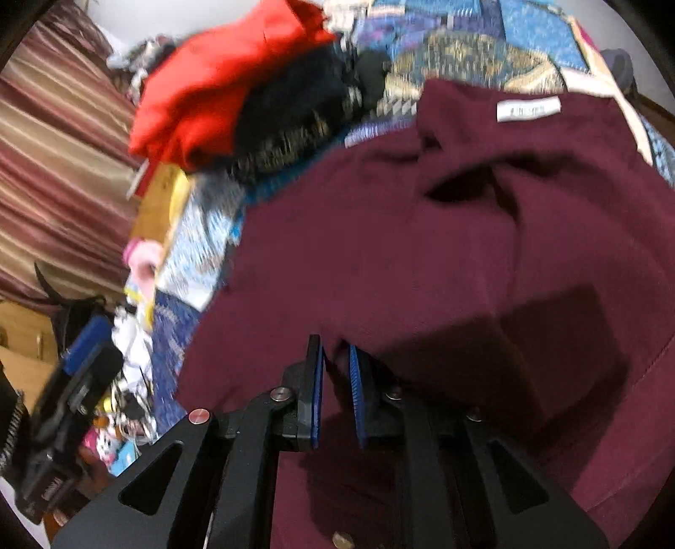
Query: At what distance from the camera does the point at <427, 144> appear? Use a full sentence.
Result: The camera is separated from the point at <427, 144> by 0.155 meters.
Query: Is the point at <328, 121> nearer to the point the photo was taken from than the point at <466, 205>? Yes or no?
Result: no
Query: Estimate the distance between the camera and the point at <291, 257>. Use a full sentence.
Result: Measured from the camera, the point at <291, 257> is 0.200 meters away.
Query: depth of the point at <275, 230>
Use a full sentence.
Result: The point at <275, 230> has a depth from the camera of 0.237 meters.
